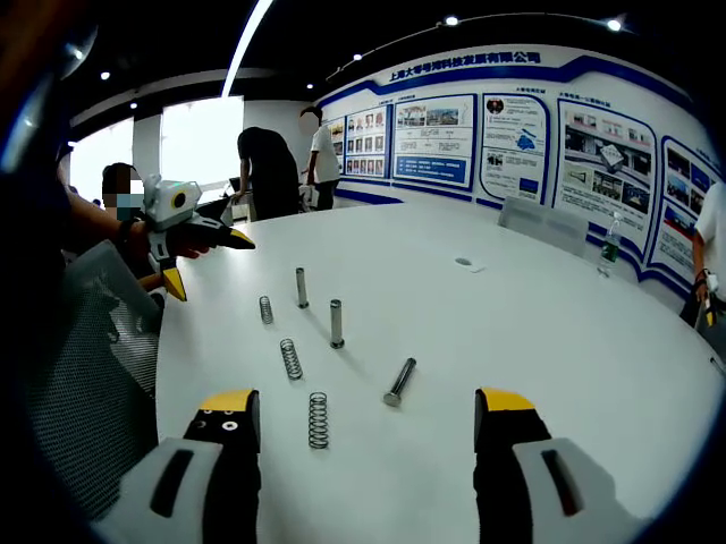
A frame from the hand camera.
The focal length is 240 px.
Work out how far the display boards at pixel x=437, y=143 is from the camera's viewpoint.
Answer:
~2.14 m
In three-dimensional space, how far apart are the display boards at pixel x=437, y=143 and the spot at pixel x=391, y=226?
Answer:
~1.97 m
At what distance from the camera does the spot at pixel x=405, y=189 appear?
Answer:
~2.71 m
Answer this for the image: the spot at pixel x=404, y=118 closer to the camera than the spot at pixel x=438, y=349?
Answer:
no
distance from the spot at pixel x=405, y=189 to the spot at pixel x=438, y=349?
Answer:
~2.74 m
